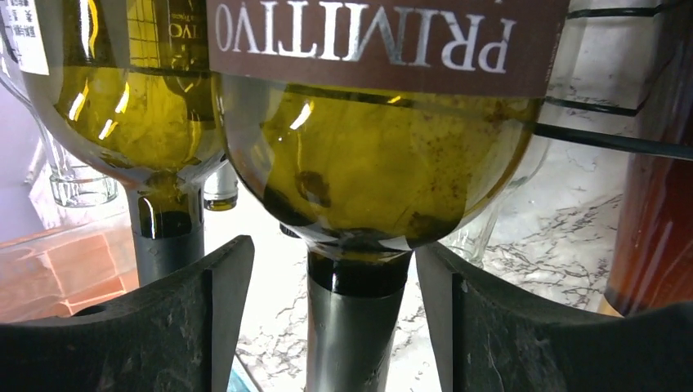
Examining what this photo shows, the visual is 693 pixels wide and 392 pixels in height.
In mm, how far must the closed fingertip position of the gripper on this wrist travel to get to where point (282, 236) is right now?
192

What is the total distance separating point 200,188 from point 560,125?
182mm

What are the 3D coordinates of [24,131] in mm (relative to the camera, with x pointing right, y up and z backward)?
(-526, 109, -569)

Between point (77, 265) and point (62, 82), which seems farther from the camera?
point (77, 265)

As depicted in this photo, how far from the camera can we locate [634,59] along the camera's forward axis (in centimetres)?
16.4

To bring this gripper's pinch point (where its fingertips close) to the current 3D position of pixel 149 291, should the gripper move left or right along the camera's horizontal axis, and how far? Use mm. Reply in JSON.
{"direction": "left", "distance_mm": 44}

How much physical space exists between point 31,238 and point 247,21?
0.670 meters

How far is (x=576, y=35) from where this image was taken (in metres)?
0.173

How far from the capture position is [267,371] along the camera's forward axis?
0.412 metres

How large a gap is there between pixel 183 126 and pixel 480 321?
103 mm

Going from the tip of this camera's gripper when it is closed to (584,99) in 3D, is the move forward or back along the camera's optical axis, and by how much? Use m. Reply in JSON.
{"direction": "forward", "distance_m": 0.030}

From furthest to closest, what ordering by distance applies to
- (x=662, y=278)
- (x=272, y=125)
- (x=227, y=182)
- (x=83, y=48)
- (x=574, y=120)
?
(x=227, y=182)
(x=574, y=120)
(x=662, y=278)
(x=83, y=48)
(x=272, y=125)

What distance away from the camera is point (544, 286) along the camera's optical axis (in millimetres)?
216

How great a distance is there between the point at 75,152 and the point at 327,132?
0.104m

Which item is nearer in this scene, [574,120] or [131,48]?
[131,48]

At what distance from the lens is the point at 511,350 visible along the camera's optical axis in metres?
0.064

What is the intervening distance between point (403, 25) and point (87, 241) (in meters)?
0.546

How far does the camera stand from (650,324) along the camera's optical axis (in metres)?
0.039

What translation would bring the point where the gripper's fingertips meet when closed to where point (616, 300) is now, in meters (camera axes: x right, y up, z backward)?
(0.121, -0.025, -0.002)

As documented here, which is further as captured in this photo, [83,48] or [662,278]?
[662,278]

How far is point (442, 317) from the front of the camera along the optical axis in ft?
0.360

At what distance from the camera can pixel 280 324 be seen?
1.218 feet

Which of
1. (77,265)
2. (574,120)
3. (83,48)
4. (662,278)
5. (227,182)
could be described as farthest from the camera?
(77,265)

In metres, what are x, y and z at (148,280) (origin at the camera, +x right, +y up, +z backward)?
(-0.084, -0.034, -0.147)

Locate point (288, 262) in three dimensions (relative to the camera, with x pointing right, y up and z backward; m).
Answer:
(-0.057, -0.061, -0.337)

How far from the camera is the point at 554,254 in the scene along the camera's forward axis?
208mm

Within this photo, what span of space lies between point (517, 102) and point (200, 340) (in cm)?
9.3
